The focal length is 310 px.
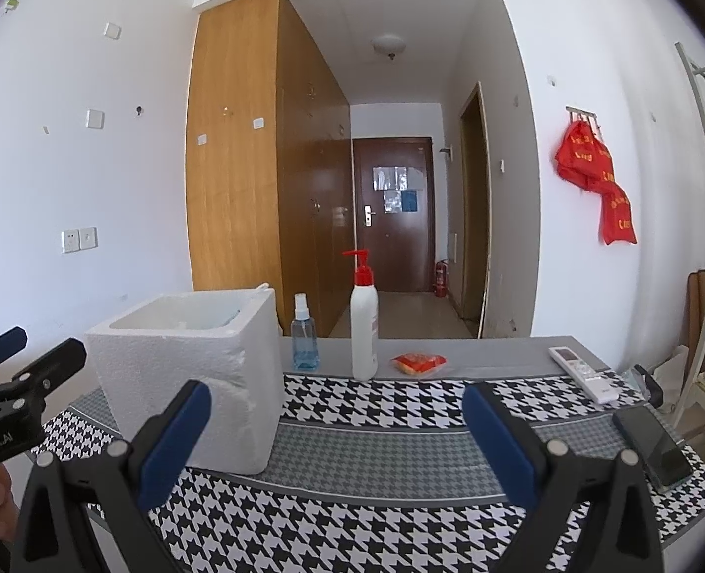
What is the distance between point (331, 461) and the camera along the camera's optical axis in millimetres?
288

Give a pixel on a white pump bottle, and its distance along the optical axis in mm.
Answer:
(364, 325), 439 mm

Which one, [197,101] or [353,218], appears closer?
[197,101]

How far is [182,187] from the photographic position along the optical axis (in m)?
1.469

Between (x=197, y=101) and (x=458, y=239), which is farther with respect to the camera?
(x=458, y=239)

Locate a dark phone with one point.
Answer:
[653, 447]

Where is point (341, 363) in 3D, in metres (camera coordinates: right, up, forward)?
(-0.018, -0.135, 0.518)

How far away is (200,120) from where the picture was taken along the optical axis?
139.7 cm

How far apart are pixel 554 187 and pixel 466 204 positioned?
151.6cm

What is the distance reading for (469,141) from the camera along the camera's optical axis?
2437mm

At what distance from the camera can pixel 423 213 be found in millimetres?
3747

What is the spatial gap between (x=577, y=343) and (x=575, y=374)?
0.195 meters

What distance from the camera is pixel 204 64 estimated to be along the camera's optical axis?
4.299 ft

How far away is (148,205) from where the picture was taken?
48.07 inches

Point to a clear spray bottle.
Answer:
(304, 333)

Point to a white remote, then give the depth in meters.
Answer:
(581, 367), 0.386 meters

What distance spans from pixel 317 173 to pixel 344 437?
2.131m

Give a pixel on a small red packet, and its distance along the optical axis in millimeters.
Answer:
(418, 362), 463 millimeters

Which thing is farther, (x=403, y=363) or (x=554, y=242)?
(x=554, y=242)

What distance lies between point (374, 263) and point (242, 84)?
2908 millimetres

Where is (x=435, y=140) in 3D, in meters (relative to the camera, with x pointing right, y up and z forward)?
(1.085, 1.880, 3.509)

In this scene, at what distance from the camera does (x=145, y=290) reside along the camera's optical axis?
1239mm
